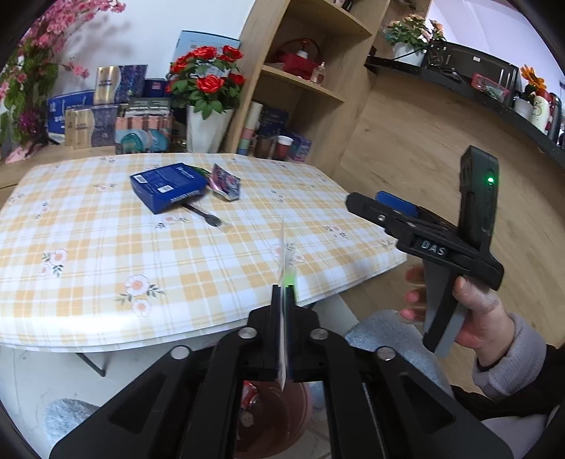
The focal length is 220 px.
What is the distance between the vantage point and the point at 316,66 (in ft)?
2.543

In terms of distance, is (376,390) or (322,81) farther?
(322,81)

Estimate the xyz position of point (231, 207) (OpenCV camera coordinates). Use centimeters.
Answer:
(-11.4, -6.3, 48.6)

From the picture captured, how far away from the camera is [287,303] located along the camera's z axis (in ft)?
0.338

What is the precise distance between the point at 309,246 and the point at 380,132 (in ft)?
2.225

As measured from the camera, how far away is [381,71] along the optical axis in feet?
2.316

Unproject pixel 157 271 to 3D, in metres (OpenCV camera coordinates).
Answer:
(-0.188, 0.056, 0.290)

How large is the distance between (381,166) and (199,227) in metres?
0.769

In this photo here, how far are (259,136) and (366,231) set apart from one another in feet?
1.911

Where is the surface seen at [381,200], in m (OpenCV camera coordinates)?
(0.129, -0.044, 0.255)

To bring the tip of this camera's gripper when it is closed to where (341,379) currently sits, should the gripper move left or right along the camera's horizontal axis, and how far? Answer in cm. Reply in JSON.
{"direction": "right", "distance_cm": 1.9}

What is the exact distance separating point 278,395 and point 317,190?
65.1cm

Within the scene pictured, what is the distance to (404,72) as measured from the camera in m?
0.541

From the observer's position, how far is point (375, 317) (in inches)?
15.75

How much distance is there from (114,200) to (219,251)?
0.274m

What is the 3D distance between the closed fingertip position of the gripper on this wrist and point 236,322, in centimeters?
20.3

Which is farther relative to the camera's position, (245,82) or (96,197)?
(245,82)

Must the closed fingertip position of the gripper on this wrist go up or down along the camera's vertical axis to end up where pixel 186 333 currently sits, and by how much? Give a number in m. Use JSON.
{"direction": "down", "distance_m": 0.102}

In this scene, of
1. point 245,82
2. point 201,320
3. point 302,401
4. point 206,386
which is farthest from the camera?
point 245,82

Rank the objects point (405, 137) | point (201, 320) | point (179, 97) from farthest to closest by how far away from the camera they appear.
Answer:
point (405, 137) > point (179, 97) > point (201, 320)

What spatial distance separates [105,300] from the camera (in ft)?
0.709

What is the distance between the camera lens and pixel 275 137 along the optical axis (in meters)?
1.068

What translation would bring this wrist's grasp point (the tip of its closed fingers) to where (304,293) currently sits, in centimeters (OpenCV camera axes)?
(4.1, 6.9, 24.1)

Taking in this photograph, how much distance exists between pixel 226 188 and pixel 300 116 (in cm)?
78.8

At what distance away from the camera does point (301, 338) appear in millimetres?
81

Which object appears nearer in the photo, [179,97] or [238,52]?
[238,52]

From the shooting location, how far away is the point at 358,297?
96.8cm
